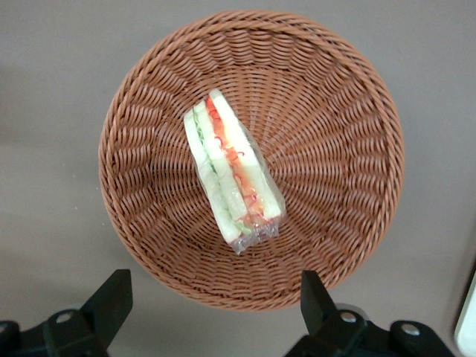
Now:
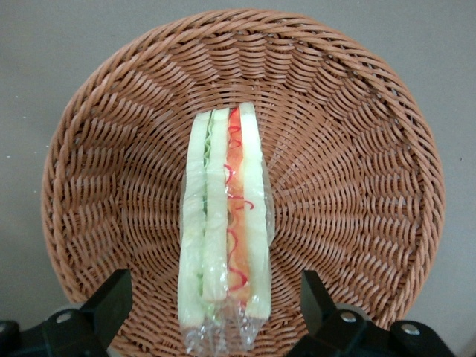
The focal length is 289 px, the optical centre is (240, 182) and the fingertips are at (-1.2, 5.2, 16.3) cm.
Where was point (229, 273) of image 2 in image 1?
[244, 199]
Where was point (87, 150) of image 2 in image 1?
[124, 174]
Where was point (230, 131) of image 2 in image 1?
[210, 114]
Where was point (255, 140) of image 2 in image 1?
[229, 111]
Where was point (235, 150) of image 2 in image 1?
[218, 124]
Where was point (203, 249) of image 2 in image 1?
[221, 192]
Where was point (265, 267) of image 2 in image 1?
[264, 185]
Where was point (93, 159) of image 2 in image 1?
[130, 179]
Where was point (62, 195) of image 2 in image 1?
[122, 211]
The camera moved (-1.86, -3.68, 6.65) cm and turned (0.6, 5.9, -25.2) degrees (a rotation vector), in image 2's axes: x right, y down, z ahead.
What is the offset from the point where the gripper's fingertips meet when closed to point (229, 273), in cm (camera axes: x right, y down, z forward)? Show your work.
Same point in image 1: (244, 199)
Lens distortion: small
With the camera's turn undone = (244, 199) rotated by (-0.6, -5.9, 25.2) degrees = (207, 196)
Parallax in y = 196 − 273 = -77 px
Pixels from centre = 196 − 182 = 14 px
Depth = (focal length × move down − pixels from centre × move ahead) / parallax = (289 × (-3.68) − 14 × 6.65) / (-77) = (-1063.52 − 93.1) / (-77) = -1156.62 / (-77) = 15.0 cm
Right of the camera = (x − centre x) × depth / focal length = (229 − 240) × 15.0 / 289 = -0.6 cm
Down from the camera = (y − centre y) × depth / focal length = (273 − 182) × 15.0 / 289 = 4.7 cm
Offset = (right, down, depth) − fingertips = (-0.6, 4.7, 15.0) − (-1.2, 5.2, 16.3) = (0.6, -0.5, -1.3) cm
Between the fingers? yes
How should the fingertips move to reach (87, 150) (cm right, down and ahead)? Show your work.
Same point in image 1: (124, 174)
Lens distortion: small
With the camera's turn undone = (124, 174) rotated by (-0.6, -5.9, 25.2) degrees = (104, 119)
Parallax in y = 119 − 150 = -31 px
Pixels from centre = 119 − 182 = -63 px
Depth = (focal length × move down − pixels from centre × move ahead) / parallax = (289 × (-3.68) − (-63) × 6.65) / (-31) = (-1063.52 − (-418.95)) / (-31) = -644.57 / (-31) = 20.8 cm
Right of the camera = (x − centre x) × depth / focal length = (87 − 240) × 20.8 / 289 = -11.0 cm
Down from the camera = (y − centre y) × depth / focal length = (150 − 182) × 20.8 / 289 = -2.3 cm
Offset = (right, down, depth) − fingertips = (-11.0, -2.3, 20.8) − (-1.2, 5.2, 16.3) = (-9.8, -7.5, 4.5) cm
Between the fingers? no
